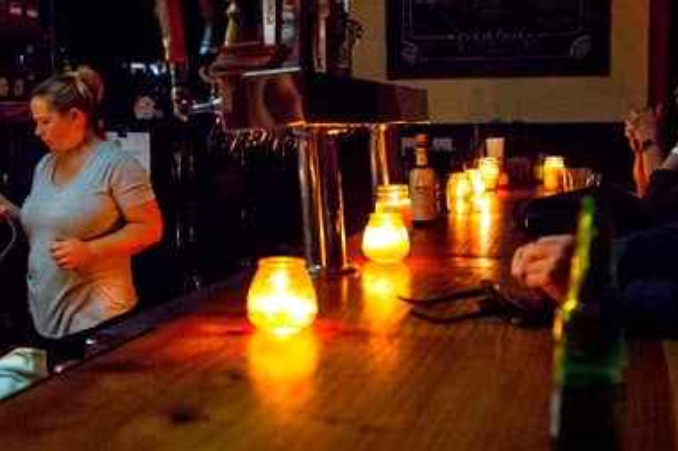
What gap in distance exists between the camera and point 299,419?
1201 mm

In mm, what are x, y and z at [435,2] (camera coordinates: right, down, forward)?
(595, -1387, 6452)

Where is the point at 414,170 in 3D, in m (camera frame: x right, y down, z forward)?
(0.24, -0.18, 3.39)

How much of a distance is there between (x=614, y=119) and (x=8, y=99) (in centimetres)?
366

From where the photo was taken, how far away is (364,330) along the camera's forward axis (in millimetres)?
1709

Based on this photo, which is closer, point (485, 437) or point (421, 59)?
point (485, 437)

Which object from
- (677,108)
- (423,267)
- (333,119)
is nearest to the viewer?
(333,119)

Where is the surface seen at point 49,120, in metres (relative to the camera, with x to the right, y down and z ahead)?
(-0.93, -0.34, 3.23)

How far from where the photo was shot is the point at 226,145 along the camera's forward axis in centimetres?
482

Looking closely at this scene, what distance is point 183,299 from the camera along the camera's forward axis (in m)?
2.03

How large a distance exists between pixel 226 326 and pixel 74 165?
1.73m

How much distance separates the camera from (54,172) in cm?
334

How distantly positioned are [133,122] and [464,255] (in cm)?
237

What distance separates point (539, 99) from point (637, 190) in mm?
967

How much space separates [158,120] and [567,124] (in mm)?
2809

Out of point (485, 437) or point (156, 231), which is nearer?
point (485, 437)

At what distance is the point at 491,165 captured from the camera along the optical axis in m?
4.96

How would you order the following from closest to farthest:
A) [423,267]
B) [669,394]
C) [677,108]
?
[669,394] < [423,267] < [677,108]

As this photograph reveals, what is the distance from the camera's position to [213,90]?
2.02 metres

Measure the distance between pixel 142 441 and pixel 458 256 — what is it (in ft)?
5.21

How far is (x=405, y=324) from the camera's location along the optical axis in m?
1.76

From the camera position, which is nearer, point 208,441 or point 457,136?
point 208,441

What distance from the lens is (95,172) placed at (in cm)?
322
